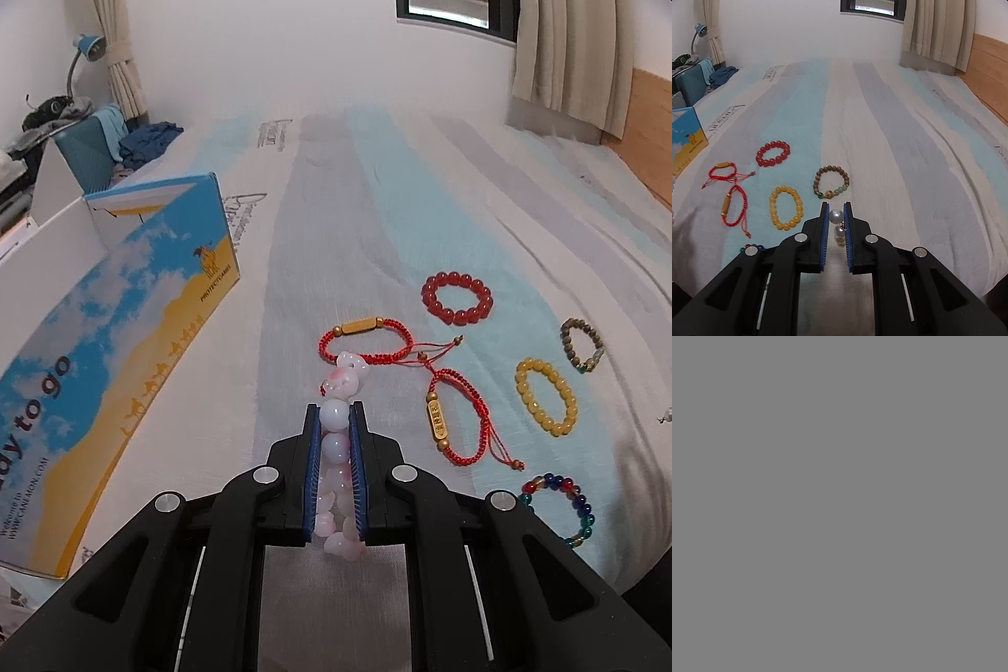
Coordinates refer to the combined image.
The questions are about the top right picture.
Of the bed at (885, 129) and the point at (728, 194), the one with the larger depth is the bed at (885, 129).
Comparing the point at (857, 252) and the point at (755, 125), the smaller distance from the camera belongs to the point at (857, 252).
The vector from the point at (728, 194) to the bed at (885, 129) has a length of 0.38 m.
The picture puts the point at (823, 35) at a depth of 0.84 m.
